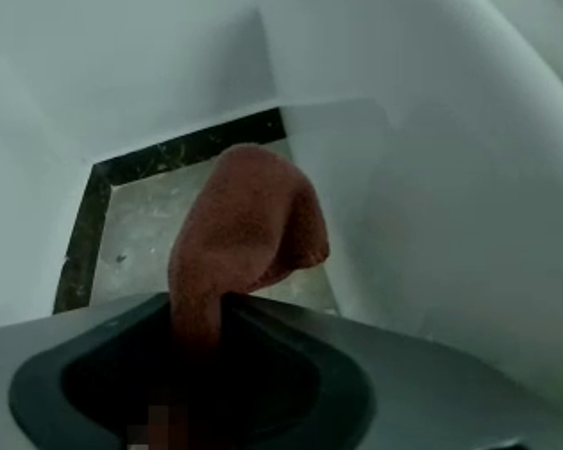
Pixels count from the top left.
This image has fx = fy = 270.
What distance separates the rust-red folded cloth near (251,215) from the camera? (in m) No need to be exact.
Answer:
0.10 m.
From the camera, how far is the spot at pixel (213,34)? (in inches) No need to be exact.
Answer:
15 in.
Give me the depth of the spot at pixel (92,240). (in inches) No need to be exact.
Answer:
20 in.
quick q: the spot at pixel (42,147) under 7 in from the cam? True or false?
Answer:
False.
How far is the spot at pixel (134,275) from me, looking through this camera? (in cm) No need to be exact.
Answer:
48 cm.
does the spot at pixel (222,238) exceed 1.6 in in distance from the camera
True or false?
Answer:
True.
